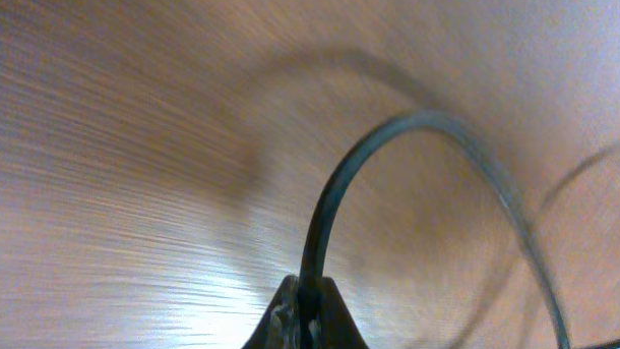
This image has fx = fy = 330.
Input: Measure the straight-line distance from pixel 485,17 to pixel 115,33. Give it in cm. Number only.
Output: 13.8
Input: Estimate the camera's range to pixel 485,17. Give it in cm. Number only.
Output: 13.8
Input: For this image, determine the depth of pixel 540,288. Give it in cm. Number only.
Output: 23.6
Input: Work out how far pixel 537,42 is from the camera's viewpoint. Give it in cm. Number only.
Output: 15.8
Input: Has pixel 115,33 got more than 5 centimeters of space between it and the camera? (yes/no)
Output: yes
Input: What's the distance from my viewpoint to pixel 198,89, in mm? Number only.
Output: 93
